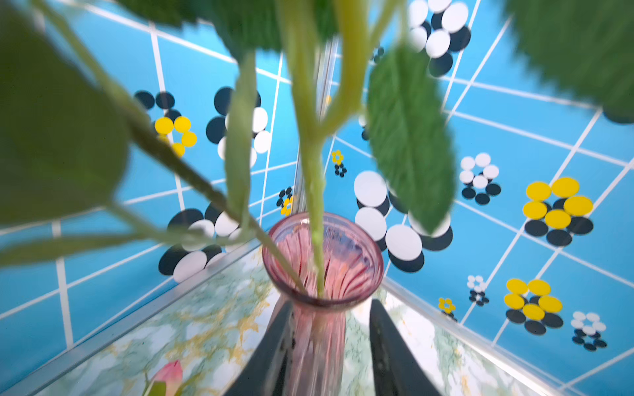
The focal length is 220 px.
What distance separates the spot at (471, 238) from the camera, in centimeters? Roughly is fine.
41 cm
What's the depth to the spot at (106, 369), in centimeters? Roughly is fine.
26 cm
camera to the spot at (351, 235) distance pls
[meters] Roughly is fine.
0.21 m
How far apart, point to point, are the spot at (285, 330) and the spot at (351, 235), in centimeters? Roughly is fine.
14 cm
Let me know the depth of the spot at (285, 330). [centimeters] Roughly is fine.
8 cm
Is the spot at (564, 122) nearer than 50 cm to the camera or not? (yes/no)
Yes
